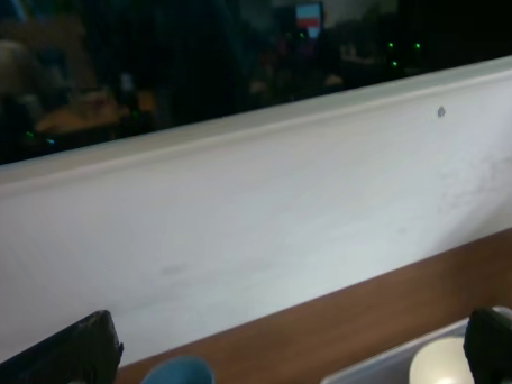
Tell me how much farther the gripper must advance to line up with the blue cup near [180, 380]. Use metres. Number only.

0.233

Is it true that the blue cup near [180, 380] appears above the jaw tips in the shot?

no

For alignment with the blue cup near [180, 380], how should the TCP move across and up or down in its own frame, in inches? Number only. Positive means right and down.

(-5.6, 12.8)

